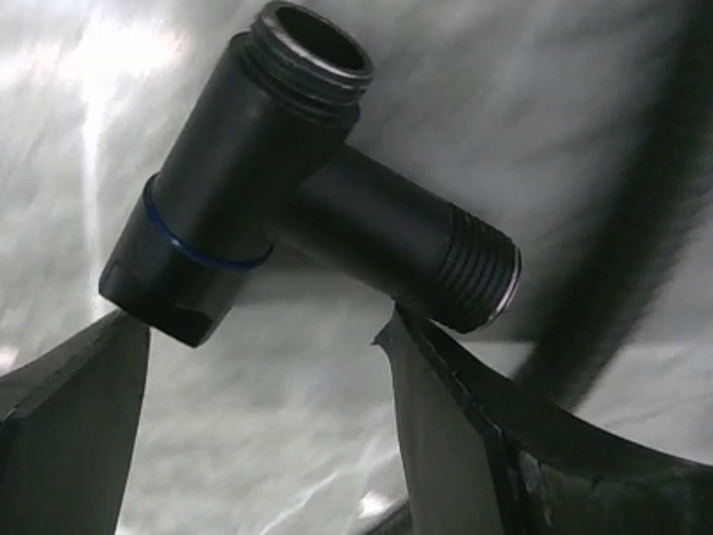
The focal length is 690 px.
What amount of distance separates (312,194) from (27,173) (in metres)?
0.065

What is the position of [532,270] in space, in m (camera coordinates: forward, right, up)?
(0.142, 0.035, 0.000)

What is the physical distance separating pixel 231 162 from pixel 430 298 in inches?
1.69

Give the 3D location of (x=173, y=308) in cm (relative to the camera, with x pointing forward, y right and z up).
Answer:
(12.8, -3.5, -0.8)

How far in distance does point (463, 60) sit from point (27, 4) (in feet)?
0.252

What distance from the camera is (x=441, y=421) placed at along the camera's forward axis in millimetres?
101

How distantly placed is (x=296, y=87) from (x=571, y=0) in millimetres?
45

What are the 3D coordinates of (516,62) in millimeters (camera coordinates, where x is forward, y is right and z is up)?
(116, 26, 34)

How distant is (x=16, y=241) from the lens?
0.487ft

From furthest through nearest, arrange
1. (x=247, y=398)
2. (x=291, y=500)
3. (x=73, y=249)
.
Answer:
(x=291, y=500) > (x=247, y=398) > (x=73, y=249)

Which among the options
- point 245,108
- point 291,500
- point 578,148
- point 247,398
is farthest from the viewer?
point 291,500

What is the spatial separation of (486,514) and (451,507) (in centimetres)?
1.8

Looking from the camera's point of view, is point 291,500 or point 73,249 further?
point 291,500

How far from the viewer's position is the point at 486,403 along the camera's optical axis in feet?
0.307

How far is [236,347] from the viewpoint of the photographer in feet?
0.533

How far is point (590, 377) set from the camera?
0.488ft

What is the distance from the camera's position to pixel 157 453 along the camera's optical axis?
19.1cm

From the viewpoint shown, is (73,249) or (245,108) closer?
(245,108)

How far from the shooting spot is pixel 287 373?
0.167 m

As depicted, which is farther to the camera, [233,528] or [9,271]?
[233,528]

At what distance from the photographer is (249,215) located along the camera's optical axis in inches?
4.56

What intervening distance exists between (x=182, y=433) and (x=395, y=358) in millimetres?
71

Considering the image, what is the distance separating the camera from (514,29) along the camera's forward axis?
0.112 m
